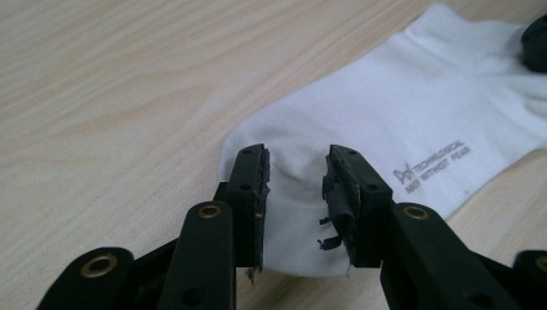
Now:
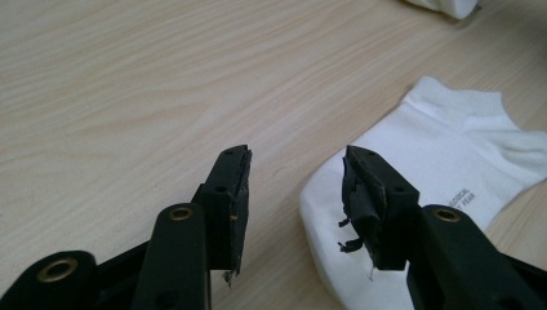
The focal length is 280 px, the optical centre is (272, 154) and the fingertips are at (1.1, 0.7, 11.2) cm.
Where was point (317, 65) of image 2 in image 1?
[343, 26]
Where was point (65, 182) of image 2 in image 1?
[48, 196]
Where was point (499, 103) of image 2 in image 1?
out of view
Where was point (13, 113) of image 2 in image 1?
out of view
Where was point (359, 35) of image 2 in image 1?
out of view
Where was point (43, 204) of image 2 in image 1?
[24, 225]
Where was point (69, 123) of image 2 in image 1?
[49, 122]
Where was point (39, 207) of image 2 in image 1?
[19, 228]
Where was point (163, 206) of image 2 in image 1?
[164, 218]
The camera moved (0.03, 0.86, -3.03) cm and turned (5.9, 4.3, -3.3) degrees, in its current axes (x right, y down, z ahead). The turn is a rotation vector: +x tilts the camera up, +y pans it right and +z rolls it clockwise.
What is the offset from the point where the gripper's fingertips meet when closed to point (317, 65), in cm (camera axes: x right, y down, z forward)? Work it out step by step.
Same point in image 1: (343, 26)
Lens distortion: small
Without the rotation = (343, 26) rotated by (-5.9, -4.3, 3.3) degrees = (325, 65)
Shift in x = 325 - 317 = 8 px, too small to triangulate
Depth by eye ≈ 19.7 cm
Right of the camera = (x - centre x) × depth / focal length = (317 - 272) × 19.7 / 280 = 3.2 cm
Down from the camera = (y - centre y) × depth / focal length = (65 - 154) × 19.7 / 280 = -6.3 cm
From the fingertips = (right, down, depth) - fingertips = (3.2, -6.3, 19.7) - (1.1, 0.7, 11.2) = (2.1, -7.0, 8.5) cm
Would closing now pinch that exact spot? no
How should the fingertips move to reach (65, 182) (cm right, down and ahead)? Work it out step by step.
Same point in image 1: (48, 196)
Lens distortion: small
Without the rotation = (48, 196) rotated by (-5.9, -4.3, 3.3) degrees = (3, 215)
Shift in x = 3 - 65 = -62 px
Pixels from centre = 3 - 272 = -269 px
Depth = (focal length × move right - pixels from centre × move ahead) / shift = (280 × 0.03 - (-269) × (-3.03)) / (-62) = (8.4 - 815.07) / (-62) = -806.67 / (-62) = 13.0 cm
Right of the camera = (x - centre x) × depth / focal length = (65 - 272) × 13.0 / 280 = -9.6 cm
Down from the camera = (y - centre y) × depth / focal length = (182 - 154) × 13.0 / 280 = 1.3 cm
From the fingertips = (right, down, depth) - fingertips = (-9.6, 1.3, 13.0) - (1.1, 0.7, 11.2) = (-10.7, 0.6, 1.8) cm
Would closing now pinch that exact spot? no
